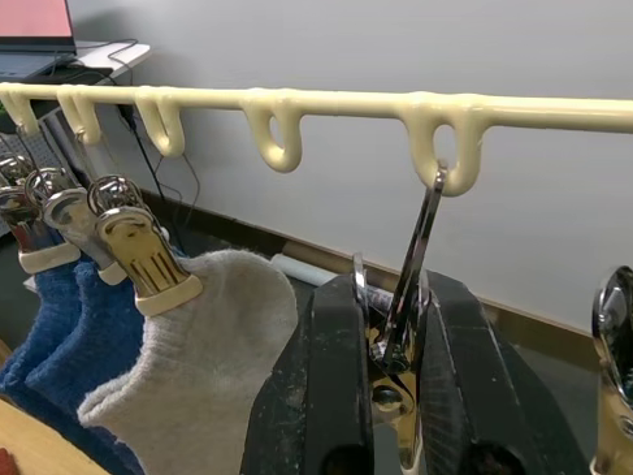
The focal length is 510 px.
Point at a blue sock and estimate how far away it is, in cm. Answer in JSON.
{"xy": [59, 312], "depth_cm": 19.7}
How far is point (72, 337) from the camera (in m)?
0.188
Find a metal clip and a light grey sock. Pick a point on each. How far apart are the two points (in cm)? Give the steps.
Metal clip: pixel (128, 228), depth ≈ 15.0 cm
Light grey sock: pixel (180, 407), depth ≈ 17.2 cm
Offset in the image plane ≈ 6.1 cm
Depth offset = 17.2 − 15.0 = 2.2 cm
Total distance = √(offset in the image plane² + depth offset²) = √(6.1² + 2.2²) = 6.5 cm
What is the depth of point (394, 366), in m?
0.090
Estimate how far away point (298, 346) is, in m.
0.076
